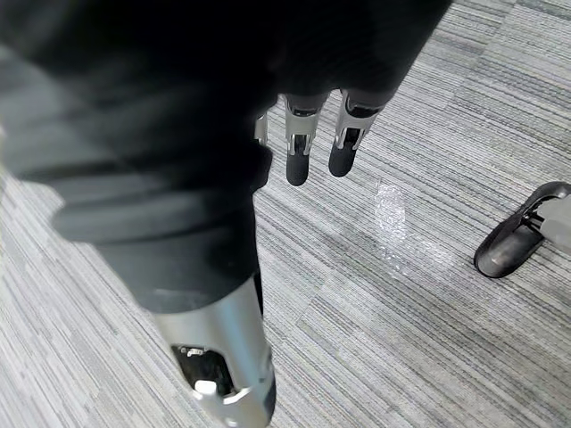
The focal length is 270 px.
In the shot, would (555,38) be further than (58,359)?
No

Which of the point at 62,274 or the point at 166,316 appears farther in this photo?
the point at 62,274

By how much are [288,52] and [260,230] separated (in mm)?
638

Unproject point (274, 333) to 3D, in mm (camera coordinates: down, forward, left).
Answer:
(272, 672, 5)

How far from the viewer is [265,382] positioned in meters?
0.087

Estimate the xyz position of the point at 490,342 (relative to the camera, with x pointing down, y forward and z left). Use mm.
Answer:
(225, 506, -402)

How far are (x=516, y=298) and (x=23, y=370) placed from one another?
5.372ft

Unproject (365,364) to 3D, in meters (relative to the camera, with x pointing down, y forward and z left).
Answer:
(0.302, 0.580, -0.190)

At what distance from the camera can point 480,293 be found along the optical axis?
0.518m

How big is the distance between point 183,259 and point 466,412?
26.75 inches

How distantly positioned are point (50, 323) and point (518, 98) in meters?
1.523

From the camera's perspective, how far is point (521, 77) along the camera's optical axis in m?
0.525

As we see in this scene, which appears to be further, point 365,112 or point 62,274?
point 62,274

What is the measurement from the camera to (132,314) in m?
0.837

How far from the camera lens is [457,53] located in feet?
1.886

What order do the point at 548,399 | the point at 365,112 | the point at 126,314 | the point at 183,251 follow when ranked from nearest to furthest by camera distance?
the point at 183,251, the point at 365,112, the point at 548,399, the point at 126,314

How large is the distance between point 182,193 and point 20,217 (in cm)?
157.4

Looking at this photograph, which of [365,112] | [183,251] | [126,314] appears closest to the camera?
[183,251]

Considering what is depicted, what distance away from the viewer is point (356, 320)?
595 millimetres

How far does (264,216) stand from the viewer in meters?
0.726

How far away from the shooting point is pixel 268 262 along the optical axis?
2.284 feet

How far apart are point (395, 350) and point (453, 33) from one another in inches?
27.28

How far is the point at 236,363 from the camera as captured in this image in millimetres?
78
